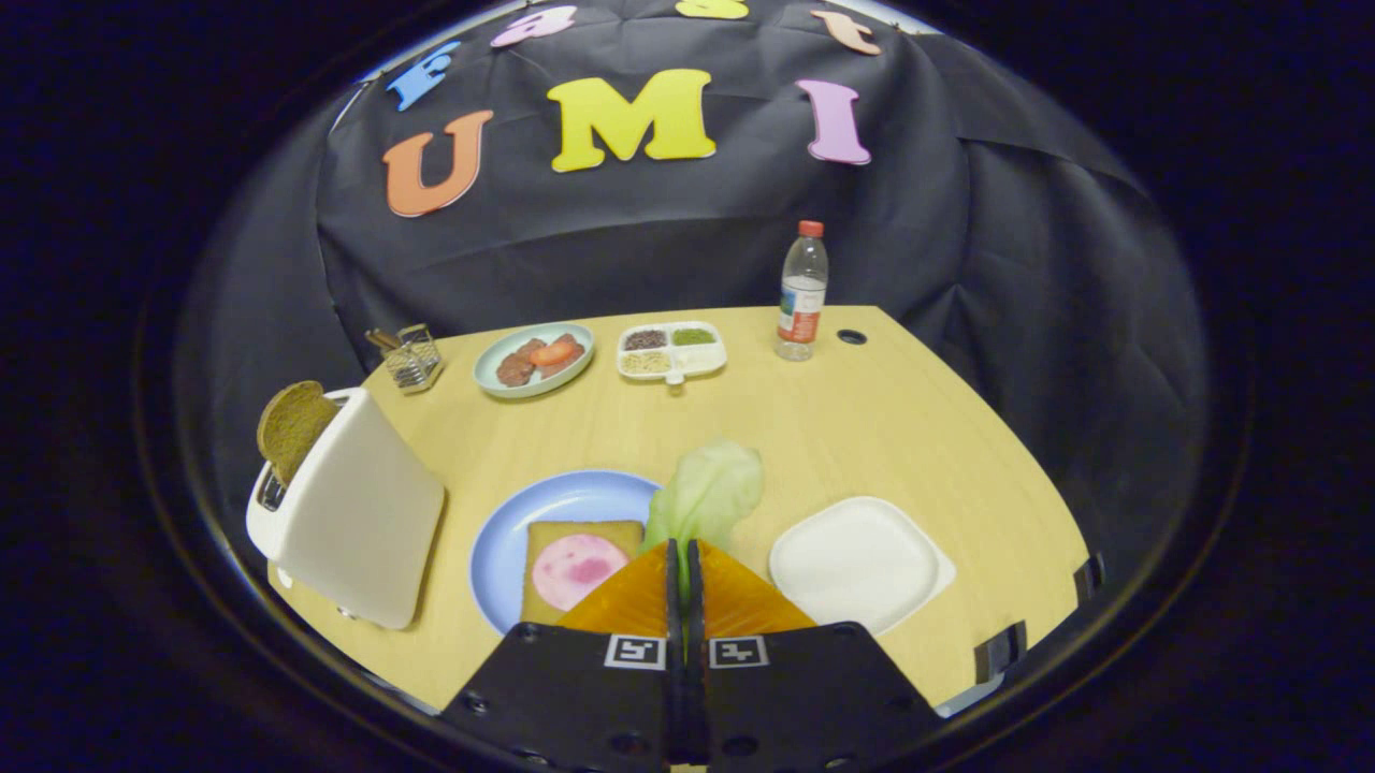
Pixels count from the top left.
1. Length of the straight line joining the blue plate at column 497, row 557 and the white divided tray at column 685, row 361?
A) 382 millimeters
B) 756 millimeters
A) 382 millimeters
